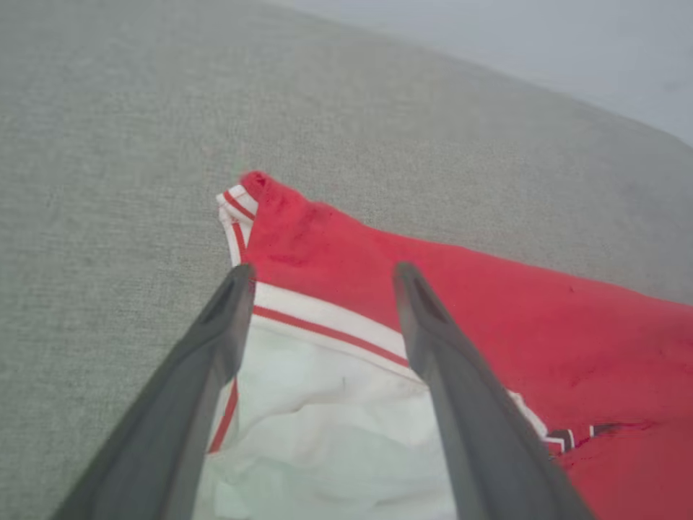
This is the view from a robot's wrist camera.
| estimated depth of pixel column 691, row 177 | 42 cm |
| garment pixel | column 528, row 339 |
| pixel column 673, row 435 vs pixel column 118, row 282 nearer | Pixel column 118, row 282 |
